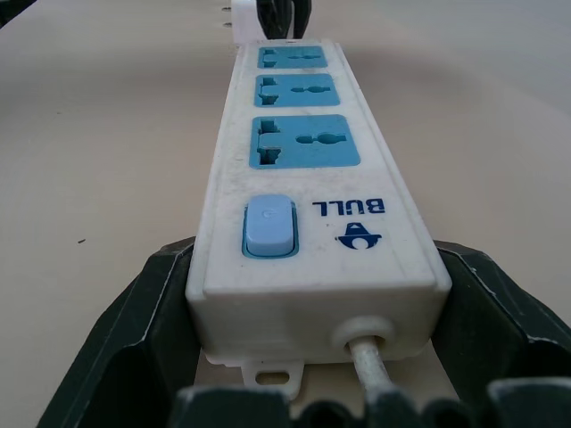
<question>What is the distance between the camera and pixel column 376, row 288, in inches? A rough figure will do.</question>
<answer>3 in.</answer>
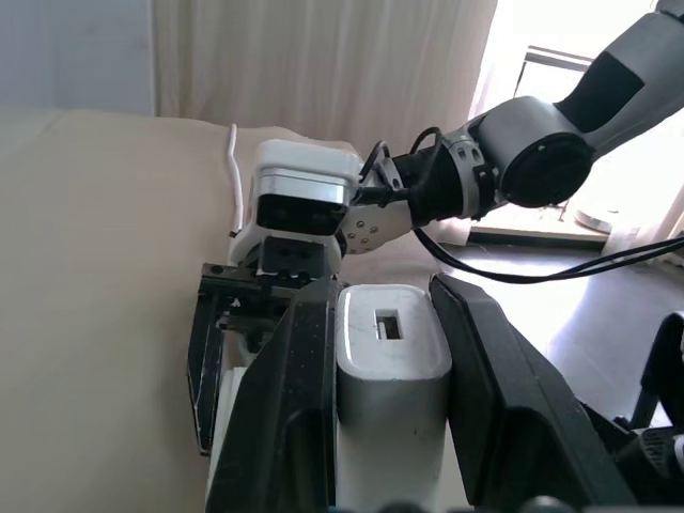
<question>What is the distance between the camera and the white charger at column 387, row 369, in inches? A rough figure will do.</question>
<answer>3 in.</answer>
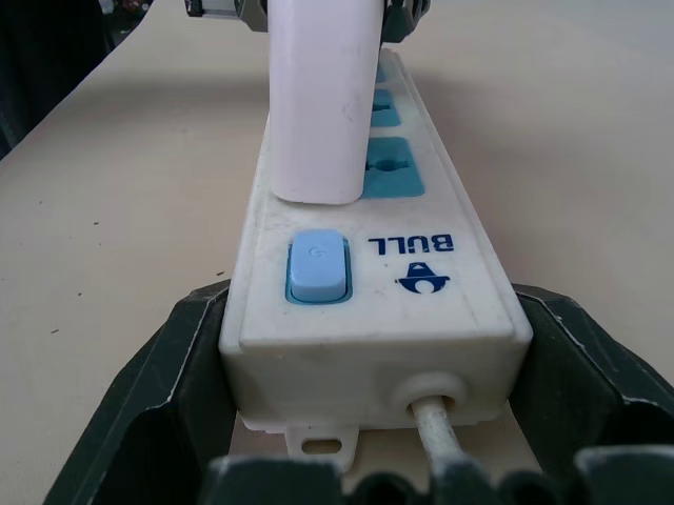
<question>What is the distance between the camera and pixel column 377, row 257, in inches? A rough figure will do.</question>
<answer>3 in.</answer>
